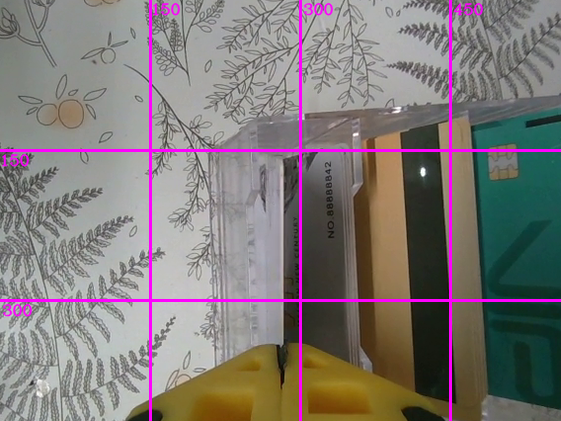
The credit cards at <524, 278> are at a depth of 5 inches.
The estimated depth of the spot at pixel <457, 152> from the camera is 5 inches.
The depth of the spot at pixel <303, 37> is 7 inches.
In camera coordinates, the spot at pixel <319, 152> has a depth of 5 inches.
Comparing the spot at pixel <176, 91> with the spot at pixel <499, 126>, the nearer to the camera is the spot at pixel <499, 126>.
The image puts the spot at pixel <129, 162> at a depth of 7 inches.
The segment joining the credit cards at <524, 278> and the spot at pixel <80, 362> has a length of 7 inches.
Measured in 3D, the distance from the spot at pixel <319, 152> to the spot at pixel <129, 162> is 3 inches.
